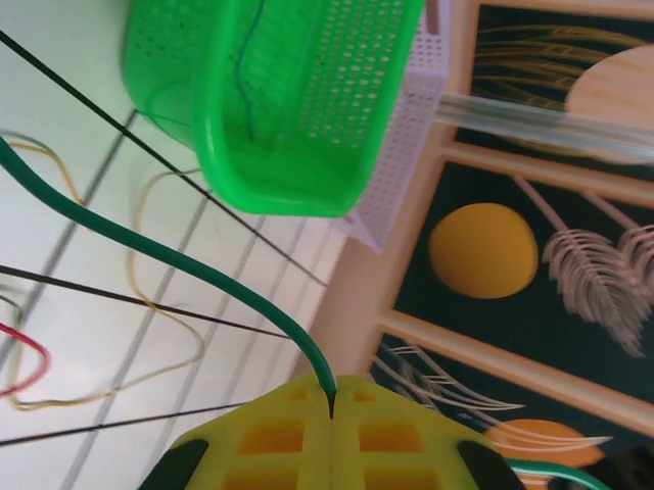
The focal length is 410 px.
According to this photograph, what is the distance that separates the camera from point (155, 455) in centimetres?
38.9

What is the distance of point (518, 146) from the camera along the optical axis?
2.471 ft

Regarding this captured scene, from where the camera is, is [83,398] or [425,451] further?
[83,398]

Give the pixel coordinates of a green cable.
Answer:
(154, 255)

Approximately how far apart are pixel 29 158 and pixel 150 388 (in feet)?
0.732

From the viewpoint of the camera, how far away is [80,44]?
21.0 cm

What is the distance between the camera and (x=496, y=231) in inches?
28.39

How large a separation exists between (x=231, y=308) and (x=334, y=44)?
0.952ft

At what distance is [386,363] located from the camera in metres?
0.701

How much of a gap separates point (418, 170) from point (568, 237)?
0.288 meters

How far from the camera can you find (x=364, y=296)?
0.742 metres

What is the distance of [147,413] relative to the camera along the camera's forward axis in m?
0.359

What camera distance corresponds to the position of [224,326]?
0.432 m

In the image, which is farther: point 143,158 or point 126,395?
point 126,395

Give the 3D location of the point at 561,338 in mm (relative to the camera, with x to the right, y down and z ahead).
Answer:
(381, 147, 646)

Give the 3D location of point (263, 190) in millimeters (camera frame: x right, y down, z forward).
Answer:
(-36, -33, 237)

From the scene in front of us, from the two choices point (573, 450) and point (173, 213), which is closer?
point (173, 213)

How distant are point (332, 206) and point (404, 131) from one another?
37.7 centimetres
